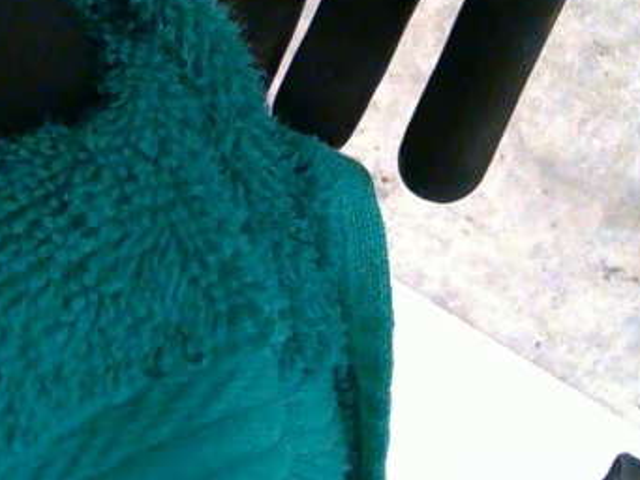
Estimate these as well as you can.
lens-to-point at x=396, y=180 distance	69.4 centimetres
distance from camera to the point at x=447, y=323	69.3 centimetres
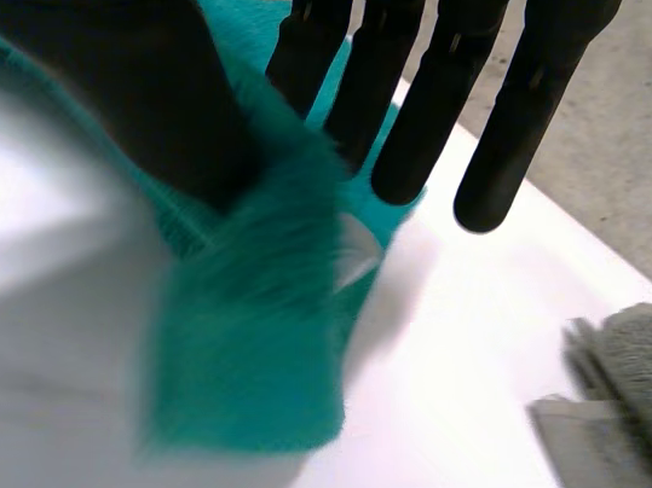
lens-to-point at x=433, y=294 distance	20.4 centimetres
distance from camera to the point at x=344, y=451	12.5 centimetres
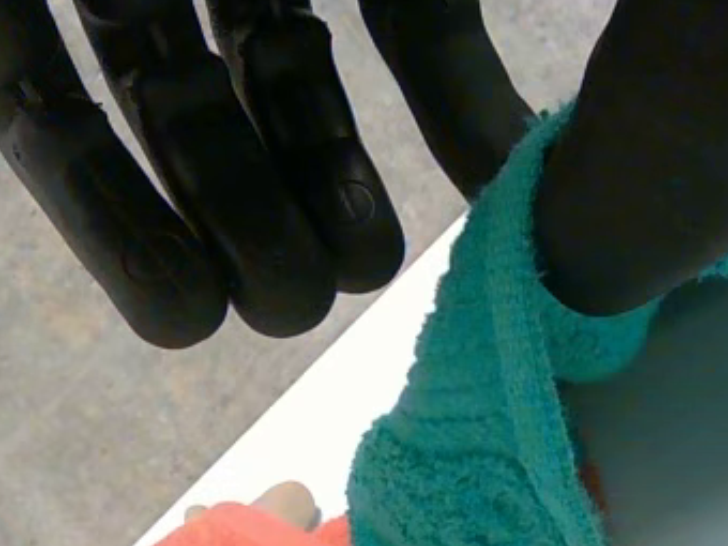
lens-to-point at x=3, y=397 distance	58.8 centimetres
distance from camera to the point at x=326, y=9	64.0 centimetres
